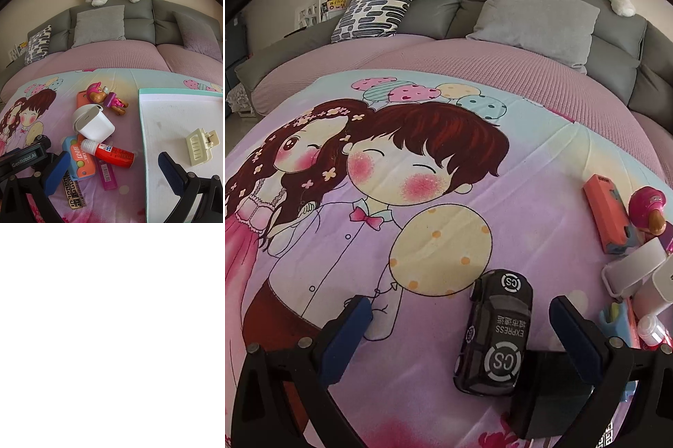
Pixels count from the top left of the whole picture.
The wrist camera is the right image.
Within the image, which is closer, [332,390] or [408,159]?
[332,390]

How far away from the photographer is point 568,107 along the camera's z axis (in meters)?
0.274

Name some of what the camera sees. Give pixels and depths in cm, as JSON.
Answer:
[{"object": "black plug adapter", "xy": [549, 393], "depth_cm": 6.6}, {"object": "black toy car", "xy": [499, 332], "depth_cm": 8.3}, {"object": "cartoon blanket", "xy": [425, 214], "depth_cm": 14.1}]

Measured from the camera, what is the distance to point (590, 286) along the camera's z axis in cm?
12.0

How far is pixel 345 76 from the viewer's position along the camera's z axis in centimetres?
27.6

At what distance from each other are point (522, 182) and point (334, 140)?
6.86 inches

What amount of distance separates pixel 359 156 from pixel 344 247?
0.262 ft

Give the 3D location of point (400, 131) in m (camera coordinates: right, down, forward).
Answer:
(-0.045, -0.085, 0.178)

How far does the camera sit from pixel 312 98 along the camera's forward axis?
223 millimetres

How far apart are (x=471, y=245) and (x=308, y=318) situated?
11.5 centimetres

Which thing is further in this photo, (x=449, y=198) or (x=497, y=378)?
(x=449, y=198)

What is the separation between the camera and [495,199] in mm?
148

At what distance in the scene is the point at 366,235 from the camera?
0.132 metres

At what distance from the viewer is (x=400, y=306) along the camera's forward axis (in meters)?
0.111

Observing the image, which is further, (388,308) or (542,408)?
(388,308)

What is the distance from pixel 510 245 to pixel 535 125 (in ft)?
0.517

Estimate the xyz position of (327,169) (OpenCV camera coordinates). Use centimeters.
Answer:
(-10.4, -4.8, 15.6)

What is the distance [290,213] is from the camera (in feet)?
0.445
